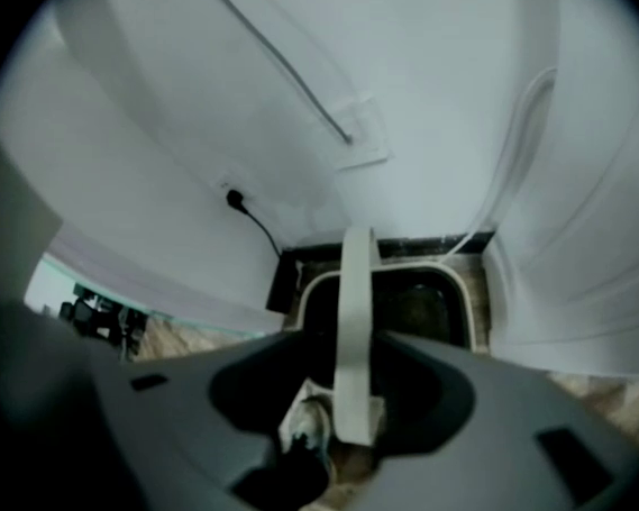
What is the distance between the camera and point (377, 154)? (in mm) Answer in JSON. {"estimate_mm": 211}
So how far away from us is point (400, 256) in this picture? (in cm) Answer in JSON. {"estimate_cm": 43.8}
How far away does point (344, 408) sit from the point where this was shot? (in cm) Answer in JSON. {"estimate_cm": 7.6}
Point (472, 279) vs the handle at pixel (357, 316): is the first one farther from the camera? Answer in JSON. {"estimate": true}
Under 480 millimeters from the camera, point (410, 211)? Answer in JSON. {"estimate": true}
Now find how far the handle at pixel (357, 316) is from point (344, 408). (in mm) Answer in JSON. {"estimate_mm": 54}
